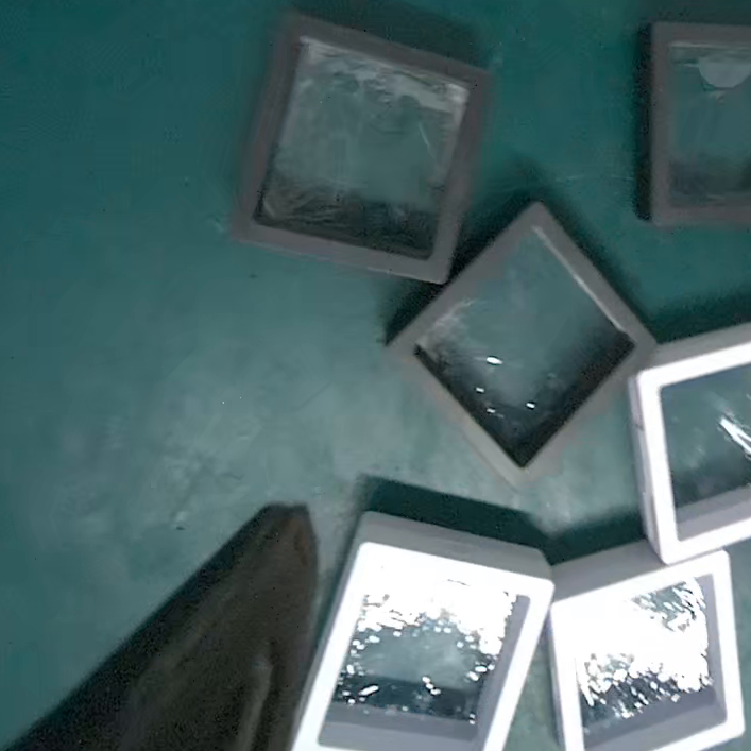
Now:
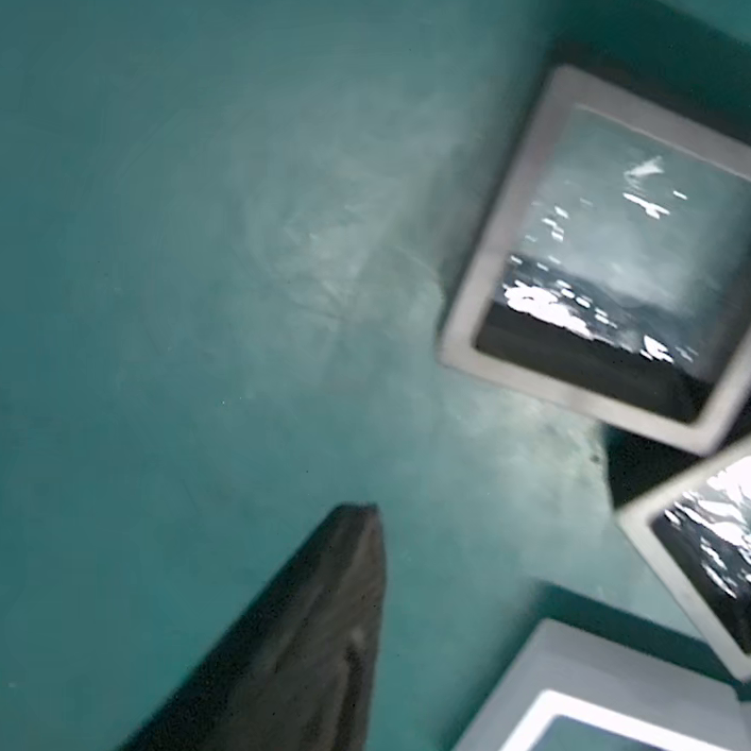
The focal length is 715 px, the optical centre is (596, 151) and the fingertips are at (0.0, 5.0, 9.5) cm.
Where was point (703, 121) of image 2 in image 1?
[389, 39]
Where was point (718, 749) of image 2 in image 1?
[524, 577]
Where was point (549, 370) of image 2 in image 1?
[312, 232]
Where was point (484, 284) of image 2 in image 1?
[249, 170]
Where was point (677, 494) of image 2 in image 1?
[429, 323]
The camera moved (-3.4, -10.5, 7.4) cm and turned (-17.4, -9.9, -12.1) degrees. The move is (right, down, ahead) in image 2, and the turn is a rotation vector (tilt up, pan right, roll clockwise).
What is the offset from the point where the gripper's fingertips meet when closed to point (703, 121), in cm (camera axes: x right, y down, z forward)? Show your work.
Match in image 1: (389, 39)
Lens distortion: small
With the camera's turn undone = (389, 39) rotated by (17.4, 9.9, 12.1) degrees = (557, -226)
Shift in y = -226 − 121 = -347 px
Pixels from centre = -226 − 151 = -377 px
Depth = (focal length × move down − pixels from centre × move ahead) ÷ shift = (715 × (-10.5) − (-377) × 7.4) ÷ (-347) = (-7507.5 − (-2789.8)) ÷ (-347) = -4717.7 ÷ (-347) = 13.6 cm
Right of the camera = (x − centre x) × depth ÷ focal length = (703 − 596) × 13.6 ÷ 715 = 2.0 cm
Down from the camera = (y − centre y) × depth ÷ focal length = (121 − 151) × 13.6 ÷ 715 = -0.6 cm
Offset = (right, down, depth) − fingertips = (2.0, -0.6, 13.6) − (0.0, 5.0, 9.5) = (2.0, -5.6, 4.1) cm
Between the fingers? no
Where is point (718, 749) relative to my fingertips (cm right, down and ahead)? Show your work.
Match in image 1: (524, 577)
Lens distortion: small
With the camera's turn undone = (524, 577) rotated by (17.4, 9.9, 12.1) degrees = (593, 311)
Shift in y = 311 − 749 = -438 px
Pixels from centre = 311 − 151 = 160 px
Depth = (focal length × move down − pixels from centre × move ahead) ÷ shift = (715 × (-10.5) − 160 × 7.4) ÷ (-438) = (-7507.5 − 1184) ÷ (-438) = -8691.5 ÷ (-438) = 19.8 cm
Right of the camera ≈ 3.4 cm
Down from the camera ≈ 15.6 cm
Offset = (right, down, depth) − fingertips = (3.4, 15.6, 19.8) − (0.0, 5.0, 9.5) = (3.4, 10.6, 10.3) cm
Between the fingers? no
